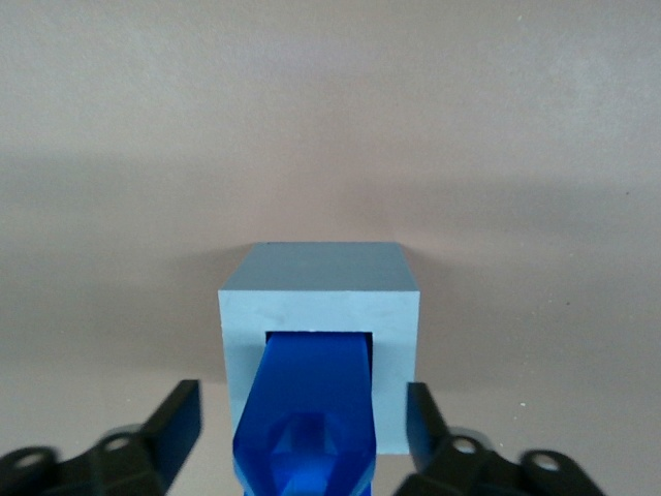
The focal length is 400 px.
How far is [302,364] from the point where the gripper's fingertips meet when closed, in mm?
12

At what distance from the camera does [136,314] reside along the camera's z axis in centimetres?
26.9

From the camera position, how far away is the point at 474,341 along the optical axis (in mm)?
272

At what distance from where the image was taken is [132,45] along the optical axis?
0.221 metres

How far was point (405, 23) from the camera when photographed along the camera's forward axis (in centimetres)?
21.6

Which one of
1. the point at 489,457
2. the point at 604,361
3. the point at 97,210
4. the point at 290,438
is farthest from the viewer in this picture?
the point at 604,361

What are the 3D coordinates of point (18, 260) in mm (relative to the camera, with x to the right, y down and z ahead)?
(-208, 8, 258)

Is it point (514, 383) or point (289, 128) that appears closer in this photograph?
point (289, 128)

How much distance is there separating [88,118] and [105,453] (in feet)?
0.679

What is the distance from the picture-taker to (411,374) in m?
0.189

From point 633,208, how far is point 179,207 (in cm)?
28.2

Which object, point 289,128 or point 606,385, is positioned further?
point 606,385

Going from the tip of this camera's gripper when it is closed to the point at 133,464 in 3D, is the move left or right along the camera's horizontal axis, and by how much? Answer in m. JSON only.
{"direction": "left", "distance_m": 0.037}

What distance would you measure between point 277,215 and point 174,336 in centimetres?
11.3

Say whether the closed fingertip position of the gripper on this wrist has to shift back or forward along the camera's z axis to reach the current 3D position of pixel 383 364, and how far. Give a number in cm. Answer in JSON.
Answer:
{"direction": "forward", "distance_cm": 3.3}

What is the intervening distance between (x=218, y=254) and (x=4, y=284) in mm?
147

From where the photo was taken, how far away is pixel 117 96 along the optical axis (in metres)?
0.228

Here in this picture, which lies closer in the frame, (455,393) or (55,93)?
(55,93)

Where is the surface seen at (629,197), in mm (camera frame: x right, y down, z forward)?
(181, -31, 243)

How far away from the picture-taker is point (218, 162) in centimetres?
23.9

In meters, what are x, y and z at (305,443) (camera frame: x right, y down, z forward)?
(-0.010, 0.063, 0.127)

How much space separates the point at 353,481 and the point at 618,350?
24.5cm

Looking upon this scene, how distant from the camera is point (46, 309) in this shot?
268 millimetres

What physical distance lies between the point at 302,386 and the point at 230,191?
0.138 meters

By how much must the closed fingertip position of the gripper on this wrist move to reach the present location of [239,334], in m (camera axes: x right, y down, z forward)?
(-0.035, -0.014, 0.029)

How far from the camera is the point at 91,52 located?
0.222m

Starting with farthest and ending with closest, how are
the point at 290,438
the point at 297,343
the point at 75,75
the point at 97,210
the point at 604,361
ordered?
the point at 604,361, the point at 97,210, the point at 75,75, the point at 297,343, the point at 290,438
